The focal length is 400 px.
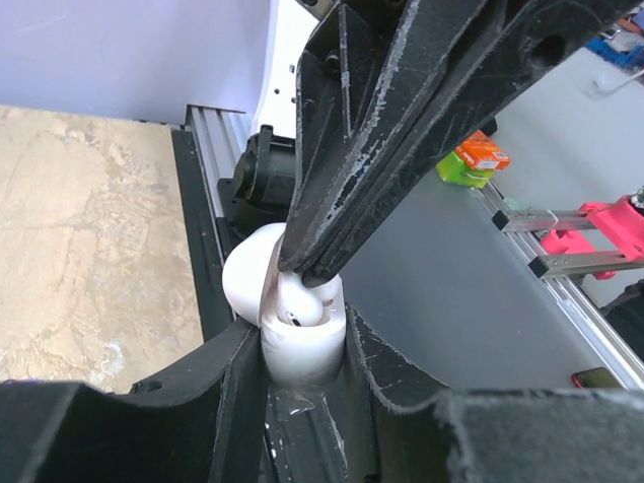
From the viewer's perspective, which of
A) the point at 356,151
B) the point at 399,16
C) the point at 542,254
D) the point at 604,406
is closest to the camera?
the point at 604,406

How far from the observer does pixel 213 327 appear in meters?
0.407

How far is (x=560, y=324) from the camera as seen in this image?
59.6 cm

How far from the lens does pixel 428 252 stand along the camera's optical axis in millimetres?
606

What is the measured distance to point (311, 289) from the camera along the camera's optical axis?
109mm

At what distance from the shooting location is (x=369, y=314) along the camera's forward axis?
0.480 metres

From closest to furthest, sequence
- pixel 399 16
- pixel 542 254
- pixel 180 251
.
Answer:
pixel 399 16, pixel 180 251, pixel 542 254

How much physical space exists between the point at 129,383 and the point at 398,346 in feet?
0.925

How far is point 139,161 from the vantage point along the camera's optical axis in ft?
1.770

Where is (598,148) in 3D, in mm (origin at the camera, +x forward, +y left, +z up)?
(1948, -1391, 466)

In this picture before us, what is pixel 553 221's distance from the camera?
30.39 inches

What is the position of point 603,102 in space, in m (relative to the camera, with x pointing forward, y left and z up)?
(1.933, -1.405, 0.690)

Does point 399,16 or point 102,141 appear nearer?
point 399,16

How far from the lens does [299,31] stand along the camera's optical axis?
38.5 centimetres

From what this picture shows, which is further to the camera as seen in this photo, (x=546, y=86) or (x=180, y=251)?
(x=546, y=86)

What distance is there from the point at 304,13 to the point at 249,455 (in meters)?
0.399

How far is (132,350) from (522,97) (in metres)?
2.547

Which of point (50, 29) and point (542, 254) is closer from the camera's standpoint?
point (50, 29)

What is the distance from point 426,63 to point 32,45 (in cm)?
63.9

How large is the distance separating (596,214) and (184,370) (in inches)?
38.02

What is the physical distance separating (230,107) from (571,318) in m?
0.665

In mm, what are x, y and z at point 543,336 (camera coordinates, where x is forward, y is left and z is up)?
(562, -320, -137)

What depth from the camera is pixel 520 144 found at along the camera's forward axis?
2319 mm
